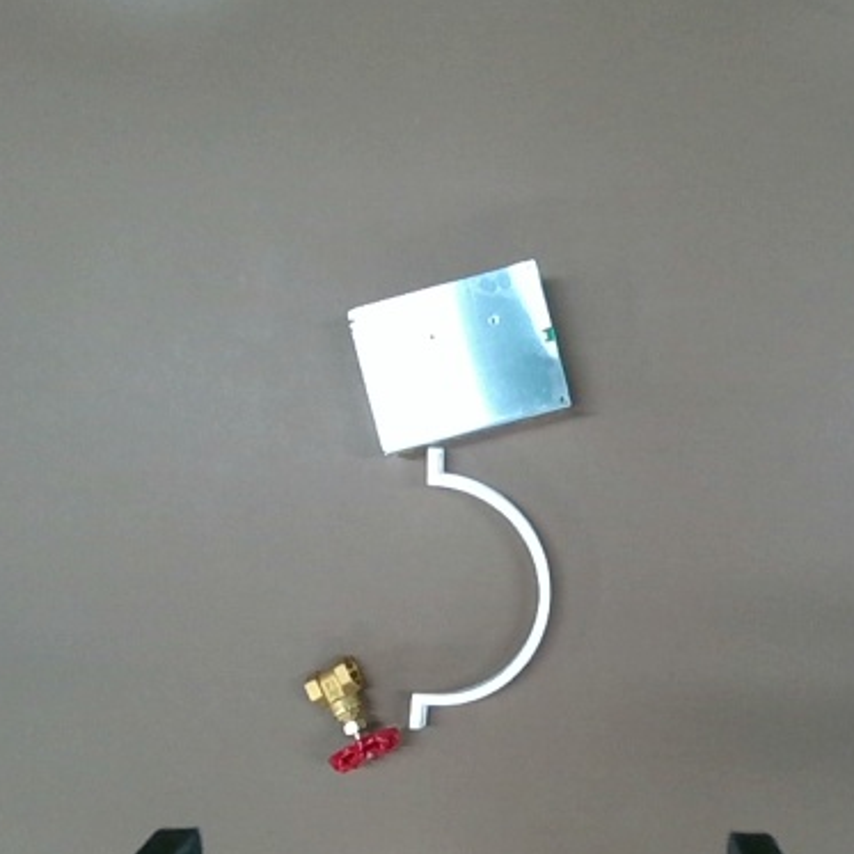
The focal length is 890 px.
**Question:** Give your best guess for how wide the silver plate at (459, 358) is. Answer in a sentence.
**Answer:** That'd be about 12.9 cm.

